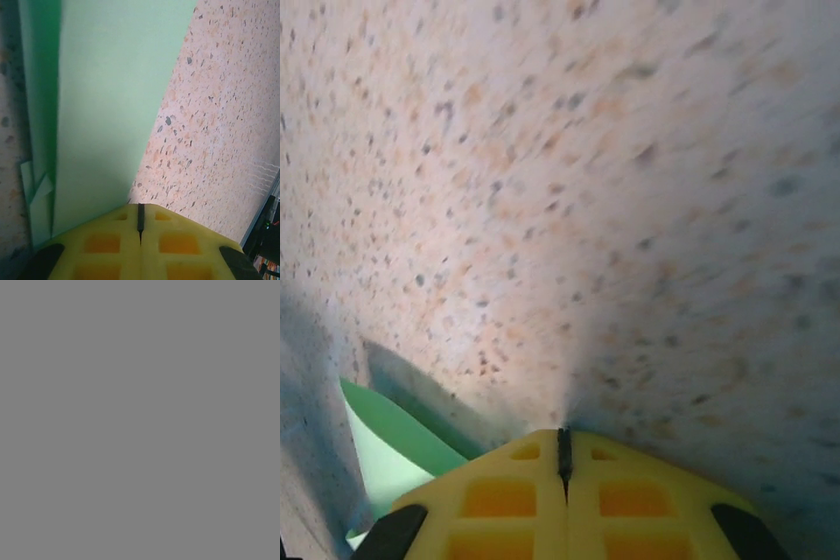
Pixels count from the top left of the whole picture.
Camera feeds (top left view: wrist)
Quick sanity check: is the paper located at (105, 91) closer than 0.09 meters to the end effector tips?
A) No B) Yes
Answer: B
